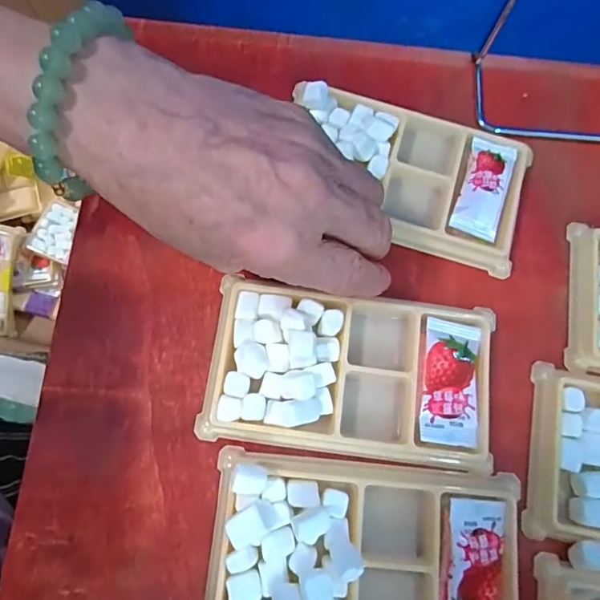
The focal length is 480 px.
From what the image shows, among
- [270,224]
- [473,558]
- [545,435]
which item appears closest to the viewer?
[270,224]

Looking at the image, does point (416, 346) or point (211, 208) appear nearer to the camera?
point (211, 208)

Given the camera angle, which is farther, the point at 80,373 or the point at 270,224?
the point at 80,373

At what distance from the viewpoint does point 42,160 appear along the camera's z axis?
0.572ft

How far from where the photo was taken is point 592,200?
27.0cm

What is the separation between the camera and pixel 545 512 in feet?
0.710

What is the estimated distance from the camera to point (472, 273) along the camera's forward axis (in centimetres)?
25.3

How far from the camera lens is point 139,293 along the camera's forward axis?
243 millimetres

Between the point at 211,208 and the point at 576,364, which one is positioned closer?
the point at 211,208

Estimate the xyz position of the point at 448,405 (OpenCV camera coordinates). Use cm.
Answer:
(6.9, 4.9, 22.4)

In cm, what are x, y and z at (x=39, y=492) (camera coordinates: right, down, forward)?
(-11.8, 8.7, 21.7)

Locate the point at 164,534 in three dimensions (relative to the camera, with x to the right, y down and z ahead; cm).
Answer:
(-6.0, 10.4, 21.3)

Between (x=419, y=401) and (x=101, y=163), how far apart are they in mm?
167

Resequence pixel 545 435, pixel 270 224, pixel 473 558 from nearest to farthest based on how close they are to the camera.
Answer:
pixel 270 224 → pixel 473 558 → pixel 545 435

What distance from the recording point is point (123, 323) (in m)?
0.238

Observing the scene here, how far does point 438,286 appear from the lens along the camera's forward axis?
25.2 centimetres

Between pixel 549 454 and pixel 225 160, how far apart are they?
0.640 ft

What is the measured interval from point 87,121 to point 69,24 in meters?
0.034

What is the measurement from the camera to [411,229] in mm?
245

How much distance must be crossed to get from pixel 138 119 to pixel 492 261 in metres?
0.180

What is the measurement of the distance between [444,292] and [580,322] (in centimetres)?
6.9

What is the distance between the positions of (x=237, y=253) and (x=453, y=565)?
16.0cm

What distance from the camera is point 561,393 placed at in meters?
0.229
